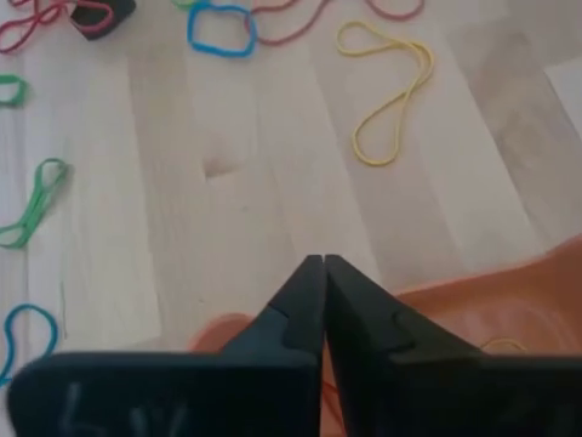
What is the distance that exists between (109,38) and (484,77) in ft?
0.959

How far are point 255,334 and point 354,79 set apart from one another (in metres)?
0.247

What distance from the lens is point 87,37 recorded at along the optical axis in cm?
32.2

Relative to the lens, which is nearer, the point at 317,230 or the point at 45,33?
the point at 317,230

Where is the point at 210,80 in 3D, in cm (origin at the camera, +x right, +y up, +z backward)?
(-6.1, 10.4, -29.5)

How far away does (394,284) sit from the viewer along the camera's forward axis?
0.767 feet

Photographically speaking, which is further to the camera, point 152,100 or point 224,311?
point 152,100

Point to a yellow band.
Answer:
(503, 346)

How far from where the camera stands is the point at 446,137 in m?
0.255

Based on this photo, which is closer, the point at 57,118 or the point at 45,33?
the point at 57,118

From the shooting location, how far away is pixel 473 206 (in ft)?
0.787

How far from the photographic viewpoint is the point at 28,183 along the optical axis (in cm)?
29.5

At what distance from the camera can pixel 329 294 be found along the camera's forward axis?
9.2cm

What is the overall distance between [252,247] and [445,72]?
0.575 ft

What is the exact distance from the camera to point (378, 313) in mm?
74

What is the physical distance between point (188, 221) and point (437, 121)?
0.177 metres

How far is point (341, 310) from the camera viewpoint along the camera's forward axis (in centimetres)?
8.4

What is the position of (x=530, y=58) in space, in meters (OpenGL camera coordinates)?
(0.158, 0.106, -0.261)
